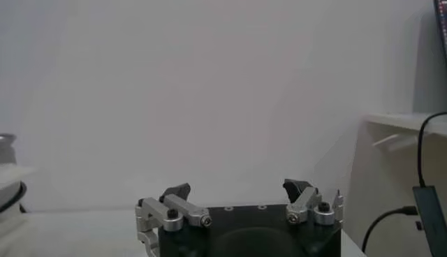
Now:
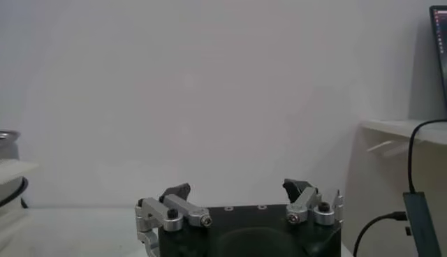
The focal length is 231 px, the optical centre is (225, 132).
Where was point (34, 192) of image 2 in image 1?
[34, 196]
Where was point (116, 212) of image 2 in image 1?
[119, 215]
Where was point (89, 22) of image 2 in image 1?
[86, 21]
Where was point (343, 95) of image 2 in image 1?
[346, 89]
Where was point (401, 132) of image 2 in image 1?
[408, 125]
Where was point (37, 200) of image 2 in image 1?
[37, 204]
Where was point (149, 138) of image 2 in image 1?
[150, 138]
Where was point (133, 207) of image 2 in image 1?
[133, 207]
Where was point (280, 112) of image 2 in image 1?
[283, 108]
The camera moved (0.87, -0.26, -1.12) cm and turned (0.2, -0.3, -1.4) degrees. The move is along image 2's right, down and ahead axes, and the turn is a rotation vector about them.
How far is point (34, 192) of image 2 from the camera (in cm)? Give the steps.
In image 1: (34, 196)
Lens distortion: small
Corrected for the turn = (34, 196) rotated by (-0.2, 0.3, 1.4) degrees = (34, 192)
Disparity in x = 34 - 34 = 0 px, too small to triangulate
Depth by eye ≈ 58.6 cm
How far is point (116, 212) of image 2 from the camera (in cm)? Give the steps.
In image 1: (119, 215)
Lens distortion: small
Corrected for the turn = (119, 215) rotated by (-0.2, 0.3, 1.4) degrees = (118, 213)
Disparity in x = 118 - 116 = 2 px, too small to triangulate
Depth by eye ≈ 56.1 cm
